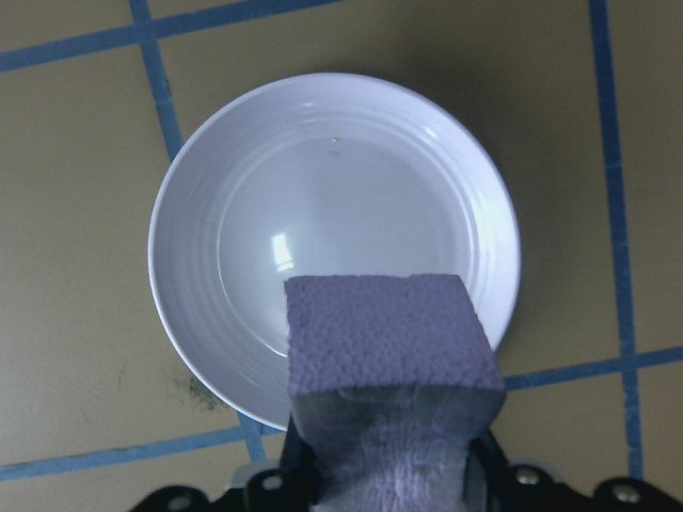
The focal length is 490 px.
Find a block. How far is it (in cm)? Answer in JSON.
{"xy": [391, 362], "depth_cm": 12.9}
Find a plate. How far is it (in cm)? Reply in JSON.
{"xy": [215, 213], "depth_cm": 27.3}
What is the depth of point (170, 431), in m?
0.31
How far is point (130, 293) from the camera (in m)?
0.29
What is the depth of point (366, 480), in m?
0.14
